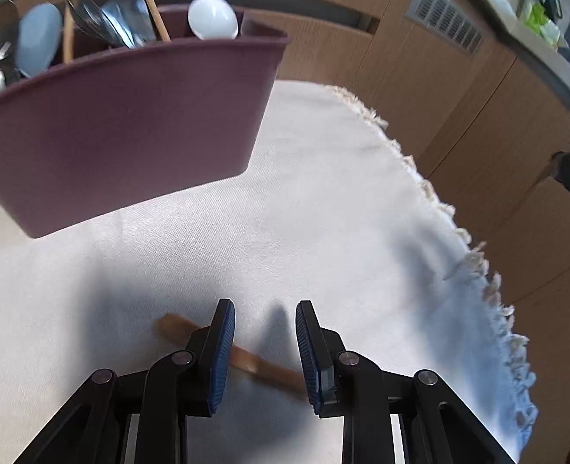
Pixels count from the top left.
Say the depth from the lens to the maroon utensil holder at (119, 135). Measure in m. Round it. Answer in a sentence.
It's roughly 0.11 meters from the lens.

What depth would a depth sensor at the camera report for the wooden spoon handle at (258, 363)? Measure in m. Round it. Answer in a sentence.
The camera is 0.13 meters from the wooden spoon handle at (258, 363).

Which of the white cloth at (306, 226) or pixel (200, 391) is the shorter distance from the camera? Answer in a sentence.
I'd say pixel (200, 391).

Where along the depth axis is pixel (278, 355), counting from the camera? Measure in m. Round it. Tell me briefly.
Approximately 0.13 meters.

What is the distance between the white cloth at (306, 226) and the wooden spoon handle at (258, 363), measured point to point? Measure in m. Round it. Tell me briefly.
0.10 meters or so.

